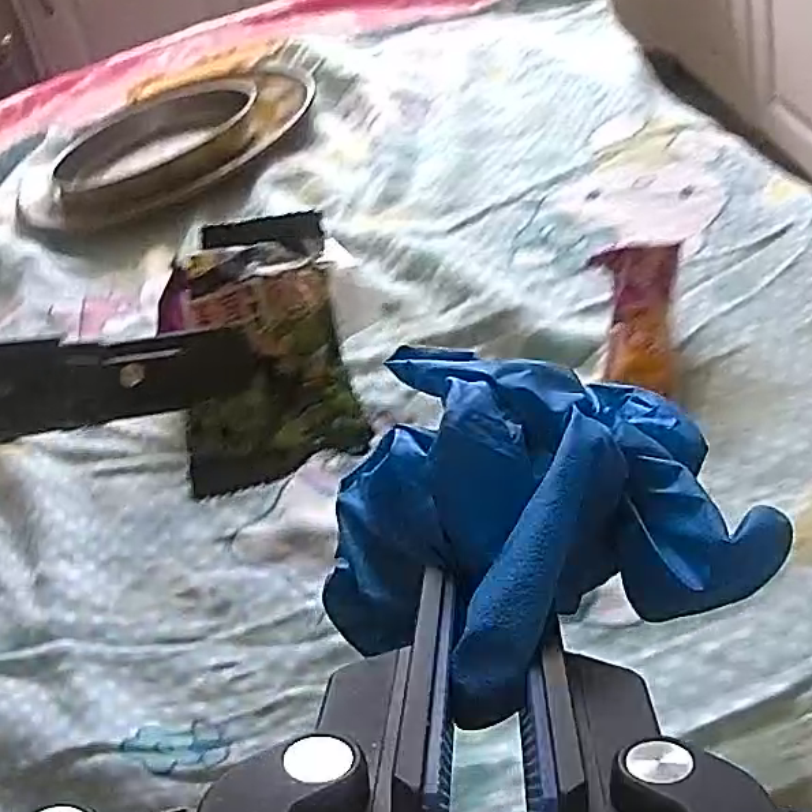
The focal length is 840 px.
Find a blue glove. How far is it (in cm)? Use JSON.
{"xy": [541, 489], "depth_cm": 11.5}
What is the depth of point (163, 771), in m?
0.188
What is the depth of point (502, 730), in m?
0.191
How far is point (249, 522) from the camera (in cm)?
25.5
